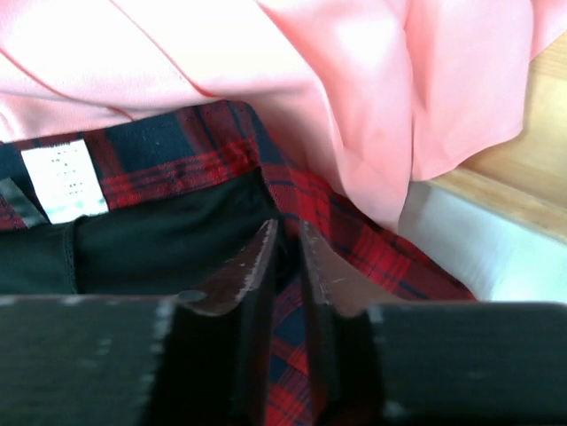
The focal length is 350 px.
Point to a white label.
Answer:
(64, 180)

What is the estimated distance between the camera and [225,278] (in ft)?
0.27

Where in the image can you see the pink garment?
[354, 89]

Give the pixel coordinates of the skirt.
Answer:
[354,240]
